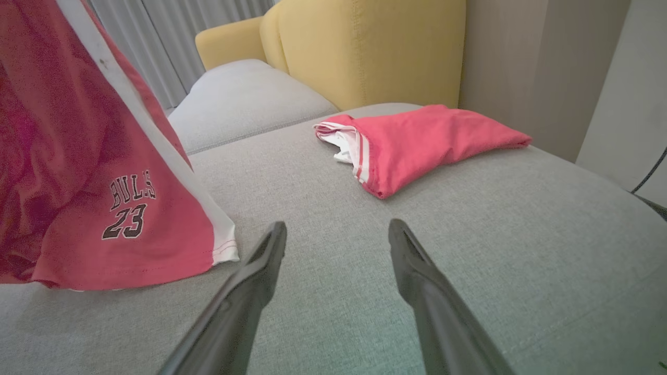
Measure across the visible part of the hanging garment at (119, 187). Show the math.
Real size ≈ 17.7 cm
Edge pixels: (119, 51), (119, 289)
Apparent size = 289 - 51 = 238 px
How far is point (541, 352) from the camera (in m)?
0.141
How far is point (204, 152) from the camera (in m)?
0.433
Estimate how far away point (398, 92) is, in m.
0.639
